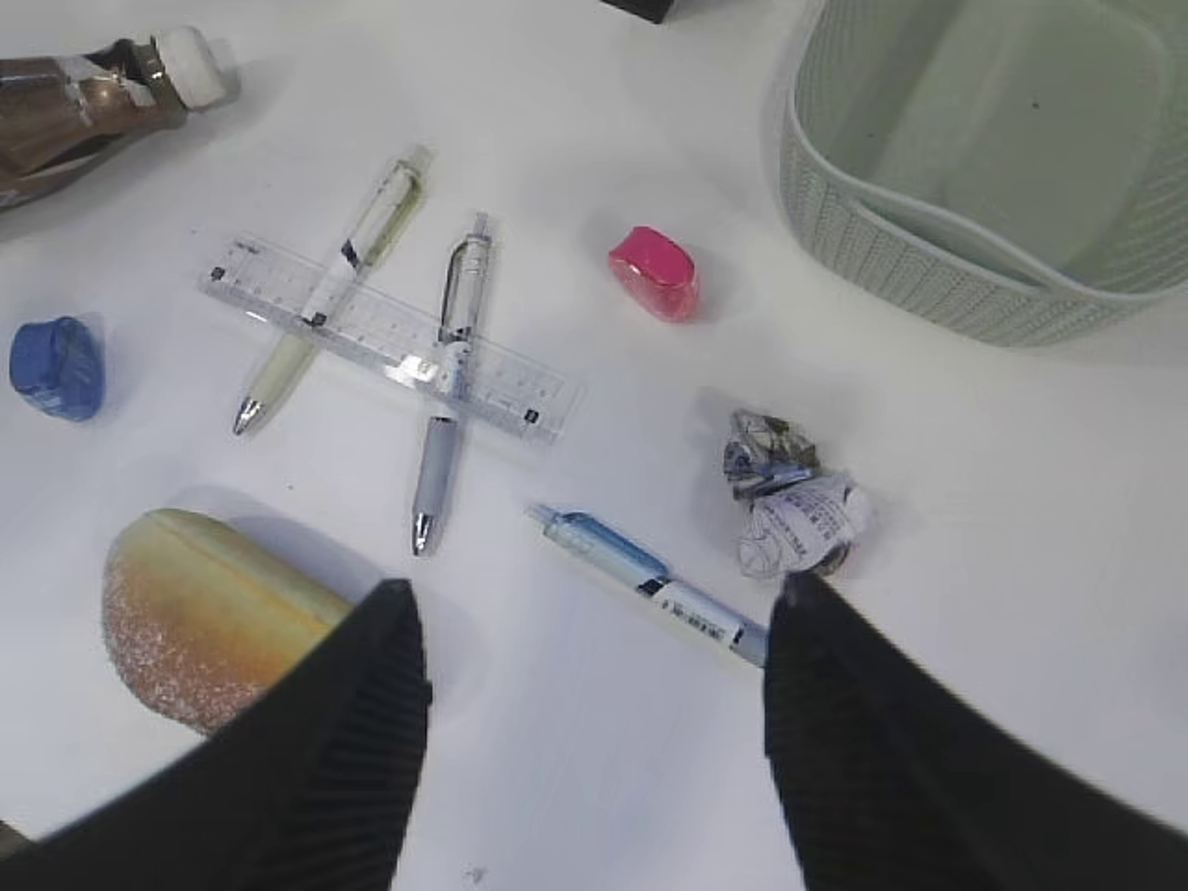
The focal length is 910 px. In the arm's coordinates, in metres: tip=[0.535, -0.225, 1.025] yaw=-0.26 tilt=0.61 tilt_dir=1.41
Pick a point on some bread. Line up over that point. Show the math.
Bread: pixel (216, 613)
Where the gripper would land: (621, 587)
Offset right in the image ≈ -0.134 m
Offset up in the image ≈ -0.006 m
Image right, in the arm's axes = (cos(yaw), sin(yaw)) = (cos(-0.26), sin(-0.26)) = (0.966, -0.257)
Image up, in the arm's axes = (-sin(yaw), cos(yaw)) = (0.257, 0.966)
Move = offset right * image right + offset up * image up = -0.134 * (0.966, -0.257) + (-0.006) * (0.257, 0.966) = (-0.131, 0.029) m
Goal = tip + move = (0.535, -0.225) + (-0.131, 0.029) = (0.404, -0.196) m
Distance to move = sqrt((-0.131)^2 + 0.029^2) = 0.134 m
Lined up before moving (within 0.02 m)? 0.134 >= 0.02, so no
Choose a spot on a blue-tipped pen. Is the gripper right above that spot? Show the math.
Blue-tipped pen: pixel (650, 581)
Where the gripper would land: (621, 587)
Offset right in the image ≈ 0.012 m
Offset up in the image ≈ 0.002 m
Image right, in the arm's axes = (cos(yaw), sin(yaw)) = (cos(-0.26), sin(-0.26)) = (0.966, -0.257)
Image up, in the arm's axes = (-sin(yaw), cos(yaw)) = (0.257, 0.966)
Move = offset right * image right + offset up * image up = 0.012 * (0.966, -0.257) + 0.002 * (0.257, 0.966) = (0.012, -0.001) m
Goal = tip + move = (0.535, -0.225) + (0.012, -0.001) = (0.547, -0.226) m
Distance to move = sqrt(0.012^2 + (-0.001)^2) = 0.012 m
Lined up (within 0.02 m)? 0.012 < 0.02, so yes
